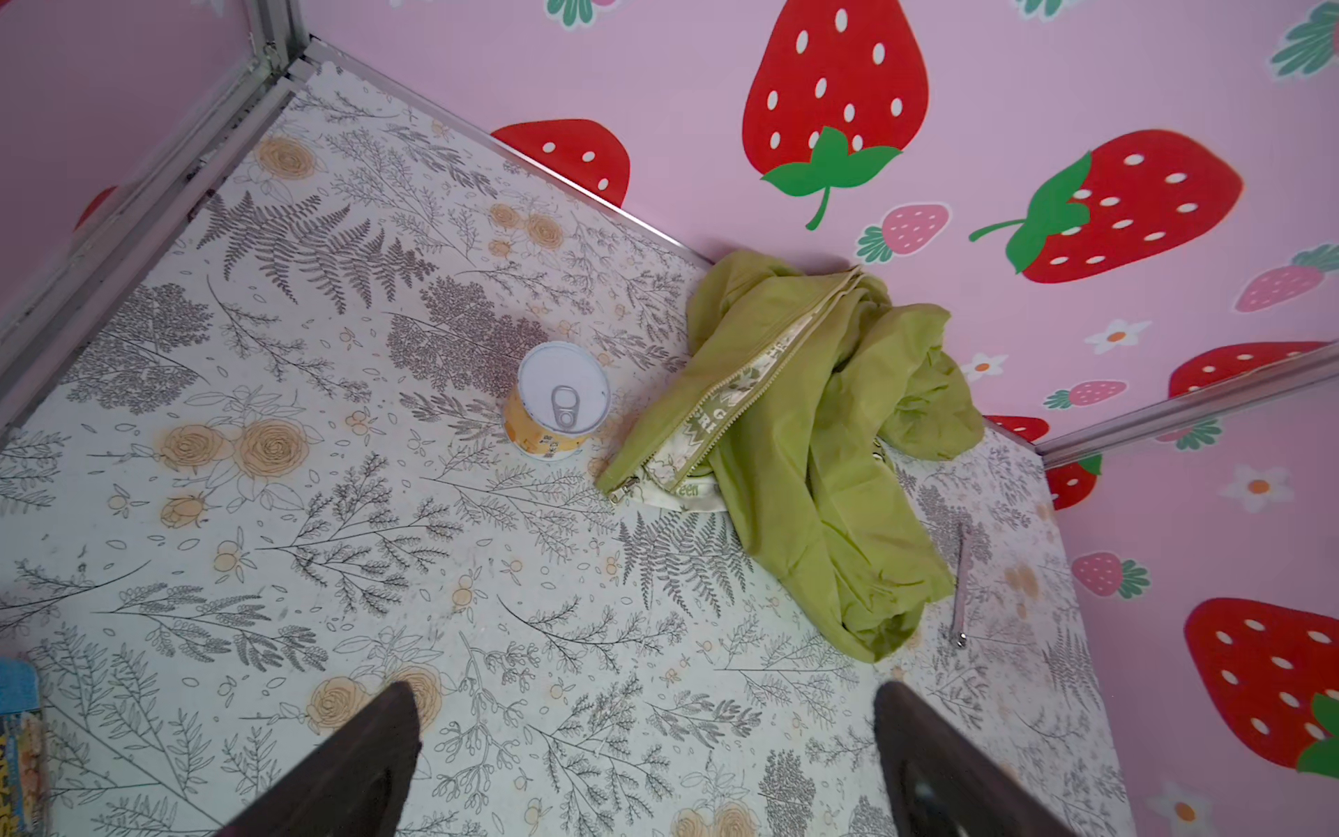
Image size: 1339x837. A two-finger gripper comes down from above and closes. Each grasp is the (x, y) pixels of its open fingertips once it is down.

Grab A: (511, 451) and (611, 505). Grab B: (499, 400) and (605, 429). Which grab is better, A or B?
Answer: B

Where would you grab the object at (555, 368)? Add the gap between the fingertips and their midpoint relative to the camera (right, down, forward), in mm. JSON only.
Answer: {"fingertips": [[508, 372], [601, 436]], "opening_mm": 90, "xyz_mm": [-78, -26, 387]}

